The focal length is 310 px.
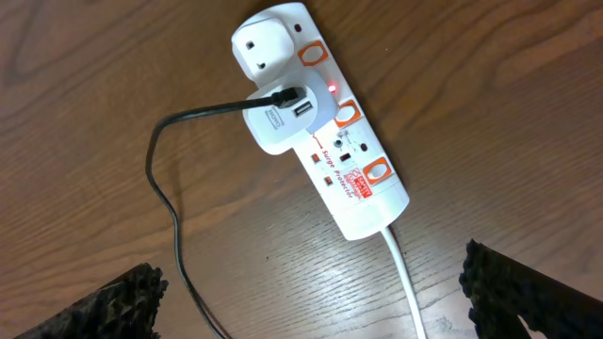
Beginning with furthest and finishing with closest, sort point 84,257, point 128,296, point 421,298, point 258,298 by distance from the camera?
1. point 84,257
2. point 258,298
3. point 421,298
4. point 128,296

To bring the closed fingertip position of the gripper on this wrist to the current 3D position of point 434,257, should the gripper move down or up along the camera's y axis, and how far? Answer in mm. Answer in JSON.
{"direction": "down", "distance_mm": 49}

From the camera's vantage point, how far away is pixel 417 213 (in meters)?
0.280

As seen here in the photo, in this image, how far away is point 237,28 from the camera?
274 mm

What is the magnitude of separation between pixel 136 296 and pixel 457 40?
10.82 inches

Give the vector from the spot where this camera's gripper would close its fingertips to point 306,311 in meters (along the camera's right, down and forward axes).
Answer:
(0.009, 0.117, 0.228)

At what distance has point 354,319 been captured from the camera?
315mm

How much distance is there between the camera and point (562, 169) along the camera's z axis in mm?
251

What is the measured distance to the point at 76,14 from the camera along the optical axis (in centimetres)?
29.9

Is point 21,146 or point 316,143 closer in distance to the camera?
point 316,143

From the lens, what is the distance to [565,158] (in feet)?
0.817

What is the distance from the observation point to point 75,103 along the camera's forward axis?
1.052 ft

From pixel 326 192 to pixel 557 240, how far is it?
8.05 inches

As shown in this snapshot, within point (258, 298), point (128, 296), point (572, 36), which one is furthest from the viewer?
point (258, 298)

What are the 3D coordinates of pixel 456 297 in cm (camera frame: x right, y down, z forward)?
(15.1, 12.4, 29.0)

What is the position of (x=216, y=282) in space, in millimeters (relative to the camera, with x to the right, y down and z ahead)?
(-91, 126, 336)

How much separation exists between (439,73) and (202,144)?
226mm

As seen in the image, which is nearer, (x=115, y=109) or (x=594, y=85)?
(x=594, y=85)

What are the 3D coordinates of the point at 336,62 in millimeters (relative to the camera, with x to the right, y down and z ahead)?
(33, -91, 264)

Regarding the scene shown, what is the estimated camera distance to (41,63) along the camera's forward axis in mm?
318

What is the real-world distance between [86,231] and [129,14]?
0.246 m

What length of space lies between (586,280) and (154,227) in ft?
1.368

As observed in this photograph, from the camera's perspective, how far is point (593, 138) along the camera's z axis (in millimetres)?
243

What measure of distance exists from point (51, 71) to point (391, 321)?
438mm

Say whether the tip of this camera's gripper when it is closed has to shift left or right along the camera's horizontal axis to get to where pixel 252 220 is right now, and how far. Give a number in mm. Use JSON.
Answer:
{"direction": "left", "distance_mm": 47}

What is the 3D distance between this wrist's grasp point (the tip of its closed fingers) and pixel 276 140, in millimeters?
146

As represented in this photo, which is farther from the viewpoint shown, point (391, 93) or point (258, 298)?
point (258, 298)
